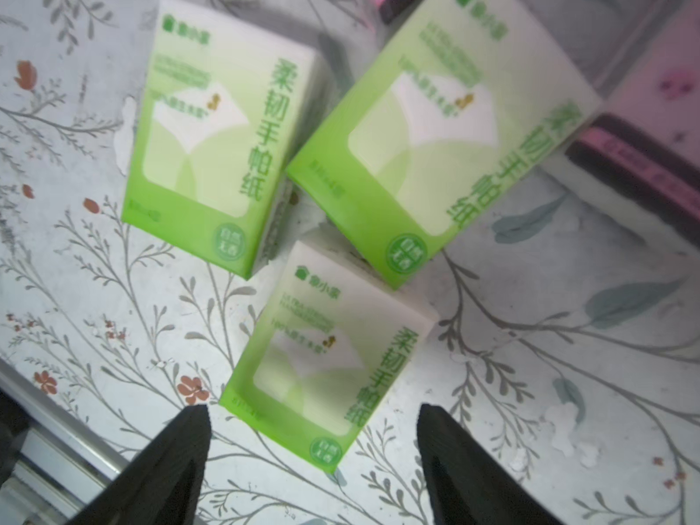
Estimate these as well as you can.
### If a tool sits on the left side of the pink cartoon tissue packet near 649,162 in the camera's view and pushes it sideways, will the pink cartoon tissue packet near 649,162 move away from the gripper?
yes

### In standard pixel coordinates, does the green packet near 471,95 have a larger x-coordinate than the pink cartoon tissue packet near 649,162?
no

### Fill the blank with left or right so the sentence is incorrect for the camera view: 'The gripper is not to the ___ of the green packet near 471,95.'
left

